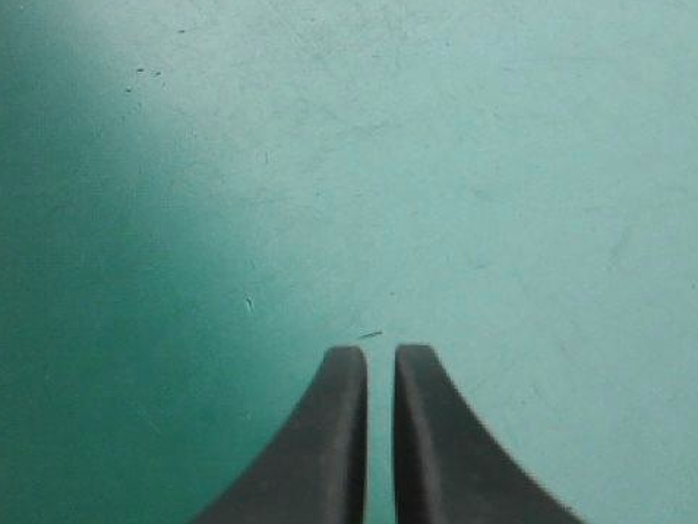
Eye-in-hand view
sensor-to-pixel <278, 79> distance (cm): 33.8
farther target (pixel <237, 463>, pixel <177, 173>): pixel <177, 173>
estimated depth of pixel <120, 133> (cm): 34.3
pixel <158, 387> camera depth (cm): 27.8
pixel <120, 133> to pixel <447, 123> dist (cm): 15.4
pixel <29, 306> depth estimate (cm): 30.9
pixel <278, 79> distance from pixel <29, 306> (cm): 14.6
